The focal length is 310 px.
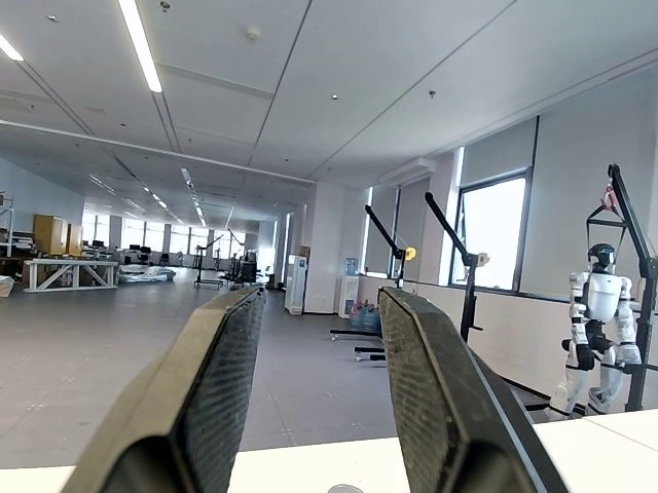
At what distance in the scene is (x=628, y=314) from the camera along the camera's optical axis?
1.75 m

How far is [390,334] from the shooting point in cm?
8.7

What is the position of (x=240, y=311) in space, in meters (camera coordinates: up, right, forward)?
(-0.011, -0.022, 0.077)

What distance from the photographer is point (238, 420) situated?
0.252 feet

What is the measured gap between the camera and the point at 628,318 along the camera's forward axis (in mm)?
1753

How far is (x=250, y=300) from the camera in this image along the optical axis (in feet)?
0.27

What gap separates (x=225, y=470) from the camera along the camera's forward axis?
0.07 m

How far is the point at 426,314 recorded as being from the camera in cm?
7.4

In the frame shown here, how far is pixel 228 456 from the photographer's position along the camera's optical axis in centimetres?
7.2

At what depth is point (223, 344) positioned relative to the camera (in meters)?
0.07
